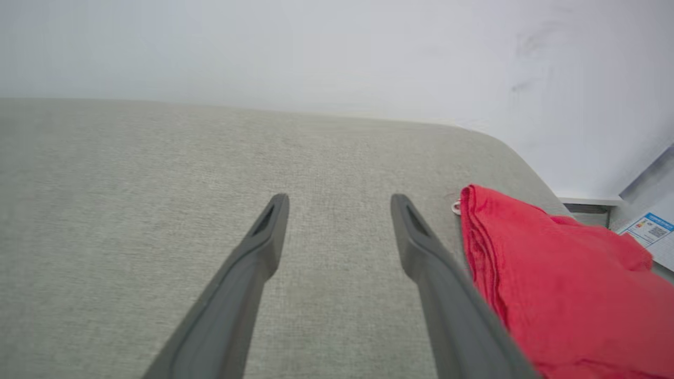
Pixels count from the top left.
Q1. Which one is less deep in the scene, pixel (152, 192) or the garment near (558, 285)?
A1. the garment near (558, 285)

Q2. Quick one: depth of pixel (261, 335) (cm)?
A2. 15.9 cm

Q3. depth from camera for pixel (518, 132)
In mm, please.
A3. 582 mm

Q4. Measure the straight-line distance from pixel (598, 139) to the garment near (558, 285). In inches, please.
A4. 26.2 in

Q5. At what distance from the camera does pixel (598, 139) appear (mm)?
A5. 596 mm

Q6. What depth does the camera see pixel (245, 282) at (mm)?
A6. 69 mm

